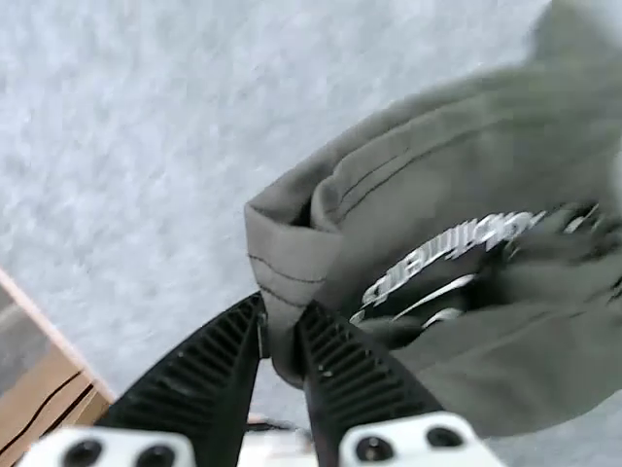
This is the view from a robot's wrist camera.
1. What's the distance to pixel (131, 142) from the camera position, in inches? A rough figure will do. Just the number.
9
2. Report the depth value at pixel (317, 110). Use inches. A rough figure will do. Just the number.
9
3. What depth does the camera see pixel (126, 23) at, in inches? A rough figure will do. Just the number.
9
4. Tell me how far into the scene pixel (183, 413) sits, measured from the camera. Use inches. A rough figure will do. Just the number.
3
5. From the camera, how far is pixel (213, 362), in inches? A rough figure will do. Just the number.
4
